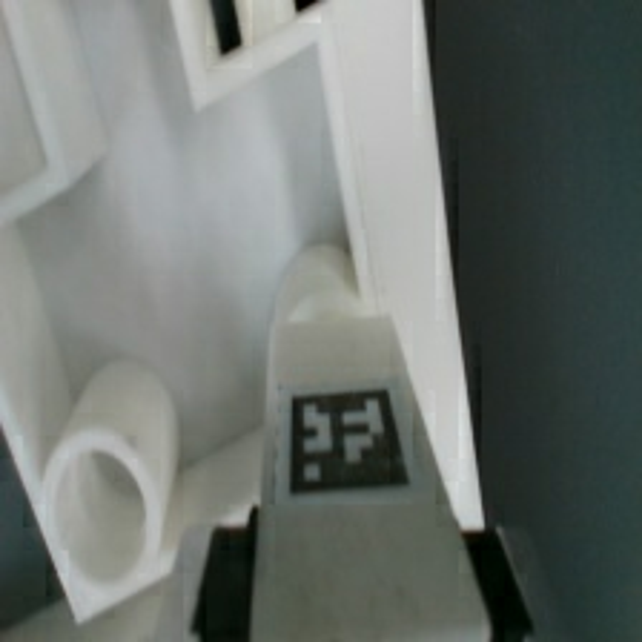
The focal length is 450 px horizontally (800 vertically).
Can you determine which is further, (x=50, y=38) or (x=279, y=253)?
(x=279, y=253)

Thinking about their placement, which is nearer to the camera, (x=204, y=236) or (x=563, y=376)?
(x=204, y=236)

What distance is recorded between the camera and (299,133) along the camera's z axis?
14.0 cm

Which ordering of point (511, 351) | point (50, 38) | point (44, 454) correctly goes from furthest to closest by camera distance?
point (511, 351) > point (44, 454) > point (50, 38)

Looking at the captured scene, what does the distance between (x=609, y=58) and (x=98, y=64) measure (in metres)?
0.157

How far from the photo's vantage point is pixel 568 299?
16.2cm

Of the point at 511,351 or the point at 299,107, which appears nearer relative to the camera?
the point at 299,107

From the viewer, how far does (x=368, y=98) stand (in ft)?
0.366

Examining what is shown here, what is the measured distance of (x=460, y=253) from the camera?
0.506ft

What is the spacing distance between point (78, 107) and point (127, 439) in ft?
0.178

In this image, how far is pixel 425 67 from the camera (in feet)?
0.362

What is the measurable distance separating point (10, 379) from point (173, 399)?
4.7cm

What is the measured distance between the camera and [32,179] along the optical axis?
0.116m

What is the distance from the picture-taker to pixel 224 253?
14.6 cm

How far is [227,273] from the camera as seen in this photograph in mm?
148

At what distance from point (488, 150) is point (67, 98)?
0.124 m

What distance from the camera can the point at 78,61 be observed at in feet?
0.418

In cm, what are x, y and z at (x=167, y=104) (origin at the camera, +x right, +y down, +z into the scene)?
(-4.7, -3.5, 13.5)

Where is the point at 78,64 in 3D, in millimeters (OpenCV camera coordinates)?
(-69, -40, 127)

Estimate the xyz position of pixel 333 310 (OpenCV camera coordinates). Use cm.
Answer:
(0.2, -0.1, 12.5)

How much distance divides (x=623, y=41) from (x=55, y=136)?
0.544 feet

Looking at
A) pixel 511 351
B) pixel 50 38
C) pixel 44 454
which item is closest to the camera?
pixel 50 38
